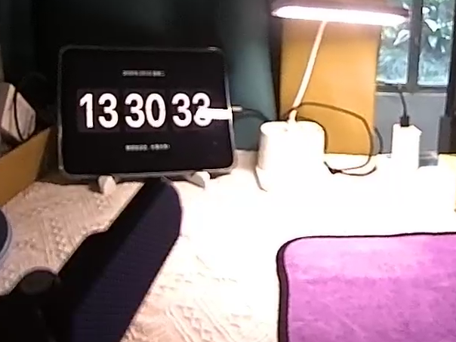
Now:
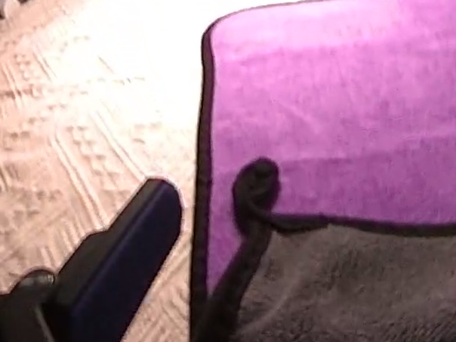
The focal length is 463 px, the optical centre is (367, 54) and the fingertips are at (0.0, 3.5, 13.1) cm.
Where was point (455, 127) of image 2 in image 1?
[451, 341]
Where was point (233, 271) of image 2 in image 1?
out of view
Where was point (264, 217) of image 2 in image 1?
out of view
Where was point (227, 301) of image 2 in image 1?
out of view
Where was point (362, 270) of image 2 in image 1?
out of view
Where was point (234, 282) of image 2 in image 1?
out of view
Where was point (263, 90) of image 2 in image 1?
[324, 305]
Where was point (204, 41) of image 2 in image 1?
[279, 258]
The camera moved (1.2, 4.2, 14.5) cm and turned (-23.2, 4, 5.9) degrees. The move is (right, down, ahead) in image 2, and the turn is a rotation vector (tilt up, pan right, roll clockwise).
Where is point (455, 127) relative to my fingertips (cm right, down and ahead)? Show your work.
Match in image 1: (451, 341)
Lens distortion: too large to triangulate
Depth by eye ≈ 24.6 cm
Right of the camera ≈ 4.8 cm
Down from the camera ≈ 4.0 cm
From the fingertips = (right, down, depth) - fingertips = (4.8, 4.0, 24.6) - (0.0, 3.5, 13.1) = (4.8, 0.5, 11.5) cm
Between the fingers? no
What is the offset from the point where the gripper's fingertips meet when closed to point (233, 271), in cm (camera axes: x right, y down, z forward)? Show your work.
Match in image 1: out of view, so can't triangulate
Depth by eye ≈ 14.9 cm
Right of the camera ≈ -4.8 cm
Down from the camera ≈ 7.9 cm
From the fingertips = (right, down, depth) - fingertips = (-4.8, 7.9, 14.9) - (0.0, 3.5, 13.1) = (-4.8, 4.4, 1.8) cm
Between the fingers? no
